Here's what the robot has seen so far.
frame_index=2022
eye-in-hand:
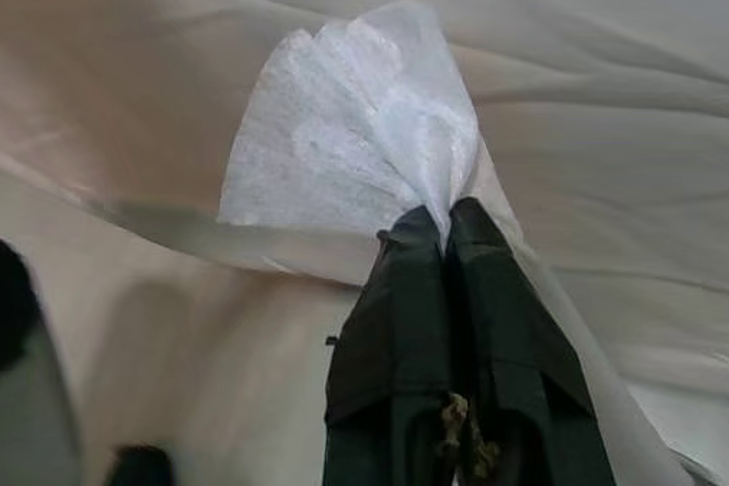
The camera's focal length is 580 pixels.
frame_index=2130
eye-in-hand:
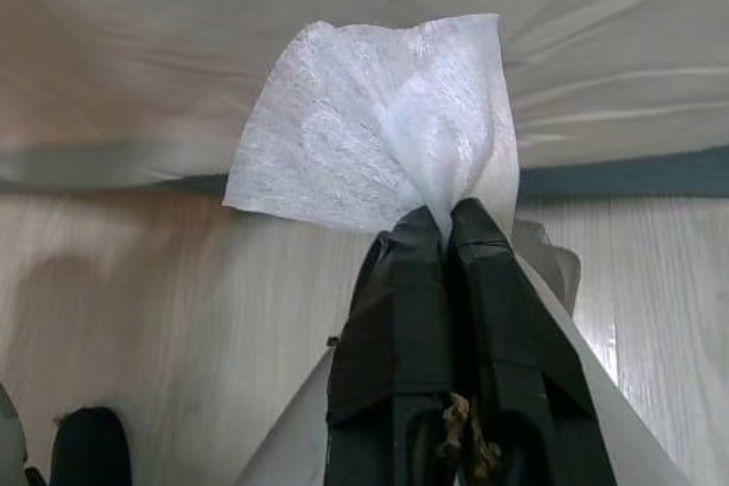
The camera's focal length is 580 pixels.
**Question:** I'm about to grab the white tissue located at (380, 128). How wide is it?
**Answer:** 2.2in

